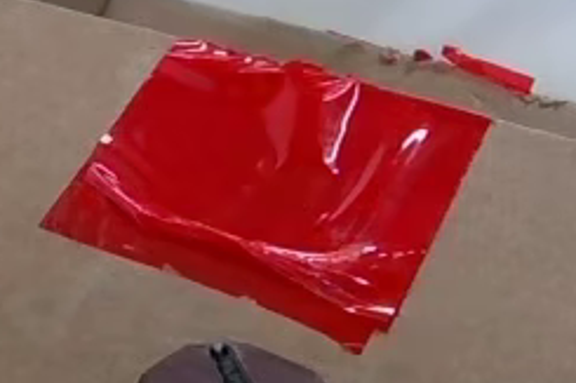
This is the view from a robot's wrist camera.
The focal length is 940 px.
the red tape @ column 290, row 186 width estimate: 0.046 meters
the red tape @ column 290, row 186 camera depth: 0.123 meters
